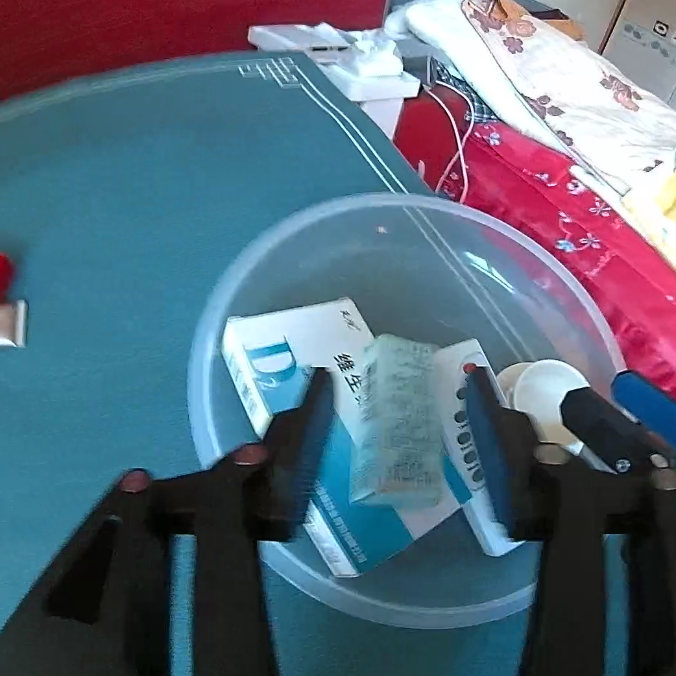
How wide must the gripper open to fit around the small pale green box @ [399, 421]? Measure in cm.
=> 3.6 cm.
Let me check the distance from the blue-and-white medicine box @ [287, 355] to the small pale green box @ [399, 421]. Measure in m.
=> 0.052 m.
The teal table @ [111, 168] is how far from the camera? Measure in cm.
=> 24.9 cm.
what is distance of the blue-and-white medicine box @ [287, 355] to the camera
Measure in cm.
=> 15.4 cm.
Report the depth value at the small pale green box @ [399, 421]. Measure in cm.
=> 13.9 cm.
